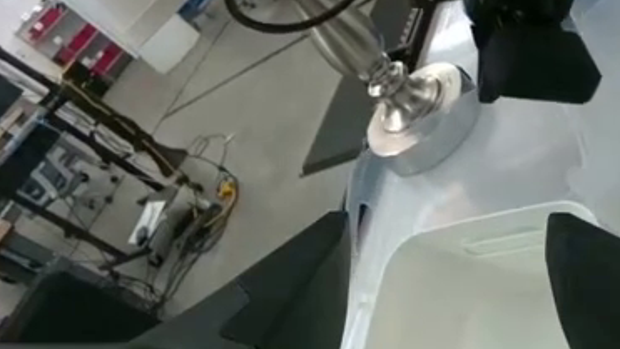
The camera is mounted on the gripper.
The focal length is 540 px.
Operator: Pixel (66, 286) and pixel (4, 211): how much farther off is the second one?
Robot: 75 cm.
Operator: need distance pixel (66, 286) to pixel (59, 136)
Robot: 119 cm.
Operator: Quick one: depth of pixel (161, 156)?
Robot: 383 cm.
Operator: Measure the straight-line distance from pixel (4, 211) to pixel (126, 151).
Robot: 77 cm.
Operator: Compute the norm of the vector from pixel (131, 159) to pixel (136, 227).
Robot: 49 cm.
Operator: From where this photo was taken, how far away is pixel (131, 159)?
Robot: 385 cm.
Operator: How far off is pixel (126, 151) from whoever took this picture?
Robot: 386 cm.
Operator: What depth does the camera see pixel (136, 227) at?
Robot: 366 cm.
